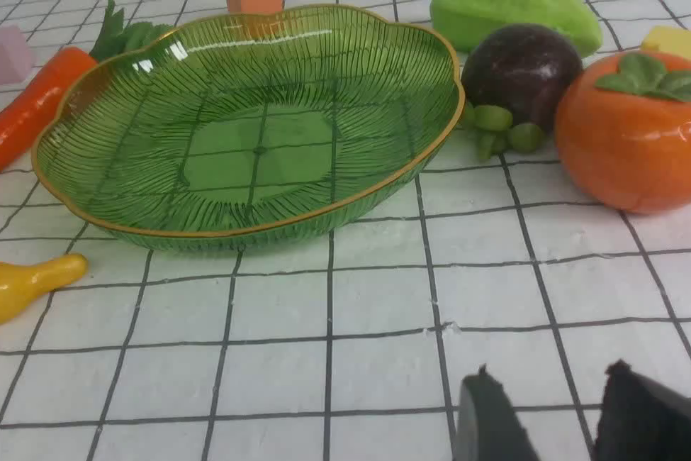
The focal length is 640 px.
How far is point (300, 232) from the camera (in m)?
0.306
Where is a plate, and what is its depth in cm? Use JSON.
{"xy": [259, 227], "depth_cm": 29.4}
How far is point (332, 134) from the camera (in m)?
0.404
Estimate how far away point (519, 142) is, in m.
0.349
